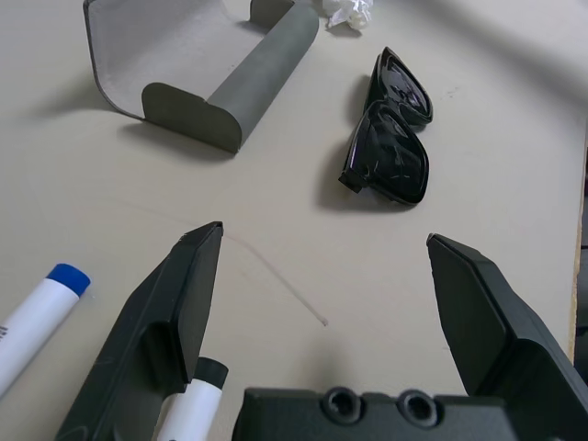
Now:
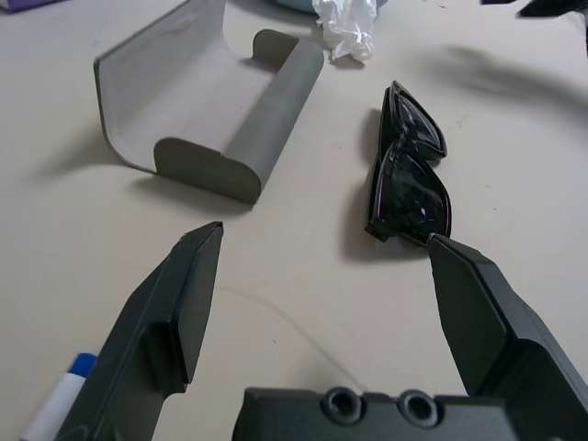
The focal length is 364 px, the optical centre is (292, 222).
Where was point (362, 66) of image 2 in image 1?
[359, 35]
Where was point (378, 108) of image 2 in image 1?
[369, 74]
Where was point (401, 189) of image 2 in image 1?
[379, 146]
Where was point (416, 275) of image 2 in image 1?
[389, 227]
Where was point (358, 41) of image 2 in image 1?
[355, 9]
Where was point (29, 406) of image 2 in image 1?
[12, 311]
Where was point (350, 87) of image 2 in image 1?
[344, 54]
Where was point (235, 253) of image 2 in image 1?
[214, 195]
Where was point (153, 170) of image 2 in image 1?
[142, 116]
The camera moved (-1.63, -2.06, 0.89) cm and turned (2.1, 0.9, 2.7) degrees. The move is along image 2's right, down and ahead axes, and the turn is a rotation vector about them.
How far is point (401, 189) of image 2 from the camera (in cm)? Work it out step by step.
In image 1: (379, 146)
Lens distortion: small
Without the rotation = (379, 146) rotated by (-2.1, -0.9, -2.7) degrees = (369, 156)
Parallax in y = 156 - 189 = -33 px
Pixels from centre = 156 - 222 = -66 px
Depth = (focal length * move down - pixels from centre * move ahead) / parallax = (364 * (-2.06) - (-66) * 0.89) / (-33) = (-749.84 - (-58.74)) / (-33) = -691.1 / (-33) = 20.9 cm
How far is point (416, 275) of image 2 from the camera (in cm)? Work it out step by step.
In image 1: (389, 227)
Lens distortion: small
Without the rotation = (389, 227) rotated by (-2.1, -0.9, -2.7) degrees = (383, 236)
Parallax in y = 236 - 275 = -39 px
Pixels from centre = 236 - 222 = 14 px
Depth = (focal length * move down - pixels from centre * move ahead) / parallax = (364 * (-2.06) - 14 * 0.89) / (-39) = (-749.84 - 12.46) / (-39) = -762.3 / (-39) = 19.5 cm
